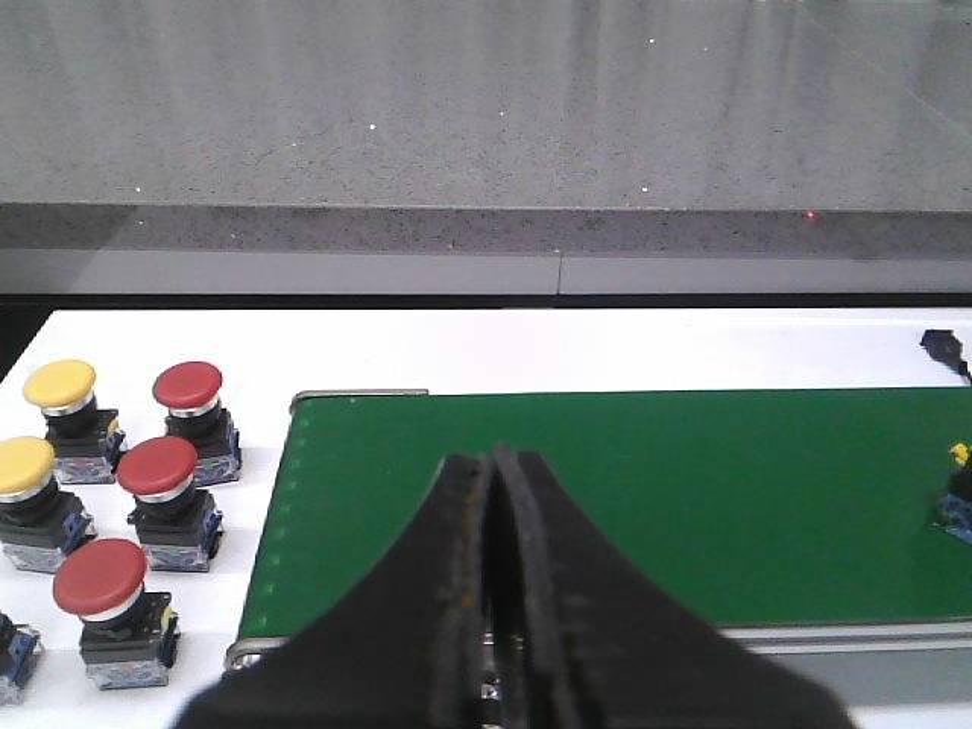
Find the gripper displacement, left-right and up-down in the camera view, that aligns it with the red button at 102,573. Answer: Left: 16.6 cm, down: 14.3 cm
